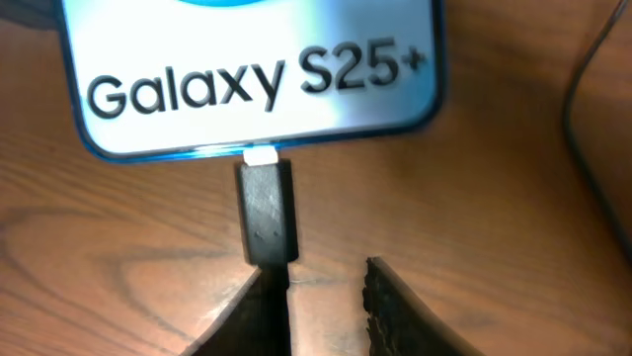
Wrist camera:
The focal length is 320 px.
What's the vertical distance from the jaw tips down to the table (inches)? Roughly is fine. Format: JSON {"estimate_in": 6}
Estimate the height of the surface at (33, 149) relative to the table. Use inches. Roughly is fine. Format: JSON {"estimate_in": 0}
